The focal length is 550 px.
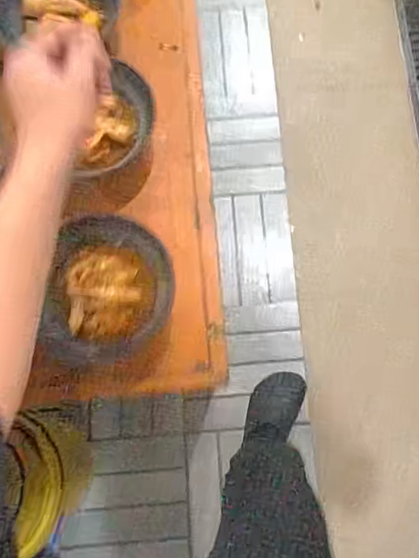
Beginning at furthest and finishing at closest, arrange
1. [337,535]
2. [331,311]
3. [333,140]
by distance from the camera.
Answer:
[333,140], [331,311], [337,535]

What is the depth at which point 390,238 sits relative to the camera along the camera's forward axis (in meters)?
1.397

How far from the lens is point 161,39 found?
2.551 ft

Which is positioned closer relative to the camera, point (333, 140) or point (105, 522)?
point (105, 522)

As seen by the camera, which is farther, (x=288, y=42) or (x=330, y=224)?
(x=288, y=42)

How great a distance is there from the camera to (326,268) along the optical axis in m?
1.441

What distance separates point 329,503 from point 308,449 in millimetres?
126

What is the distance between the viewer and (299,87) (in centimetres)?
163.8

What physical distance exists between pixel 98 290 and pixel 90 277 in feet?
0.062

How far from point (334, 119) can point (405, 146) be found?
0.224 meters

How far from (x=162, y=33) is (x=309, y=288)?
0.824 metres

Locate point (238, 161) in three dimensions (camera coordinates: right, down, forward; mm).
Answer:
(82, -318, 1472)

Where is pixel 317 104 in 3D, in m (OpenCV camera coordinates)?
(0.329, -0.524, 1.618)

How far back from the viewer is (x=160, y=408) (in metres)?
1.376

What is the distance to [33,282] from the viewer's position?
0.464 m

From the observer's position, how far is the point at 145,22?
78.9 centimetres

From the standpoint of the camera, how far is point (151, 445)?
1.368 metres

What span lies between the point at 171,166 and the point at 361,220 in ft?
2.708

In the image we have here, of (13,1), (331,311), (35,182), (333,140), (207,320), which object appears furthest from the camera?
(333,140)

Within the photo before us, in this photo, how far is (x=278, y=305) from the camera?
143.2 centimetres

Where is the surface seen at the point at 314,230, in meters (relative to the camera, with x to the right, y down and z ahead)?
(0.285, -0.132, 1.466)

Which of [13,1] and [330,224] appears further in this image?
[330,224]

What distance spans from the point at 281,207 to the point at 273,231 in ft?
0.221
